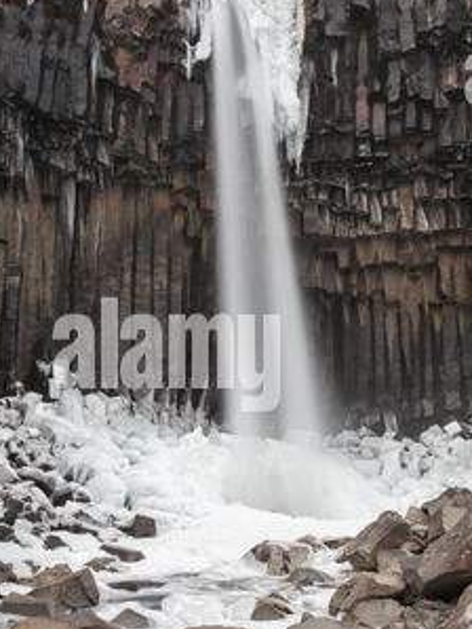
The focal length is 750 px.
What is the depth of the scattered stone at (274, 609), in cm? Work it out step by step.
Endpoints: (251, 612), (292, 610)
Physical size ≈ 35.8 cm
Size in the image = √((292 - 251)² + (612 - 610)²) = 41 px
Depth = focal length · physical size / size in the image = 750 · 35.8 / 41 = 654.9 cm
